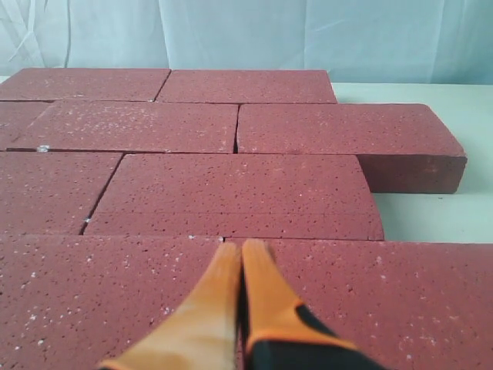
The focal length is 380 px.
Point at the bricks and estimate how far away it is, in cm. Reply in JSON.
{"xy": [232, 193], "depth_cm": 33.7}
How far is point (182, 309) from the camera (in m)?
0.079
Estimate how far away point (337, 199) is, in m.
0.329
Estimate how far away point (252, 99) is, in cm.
49.6
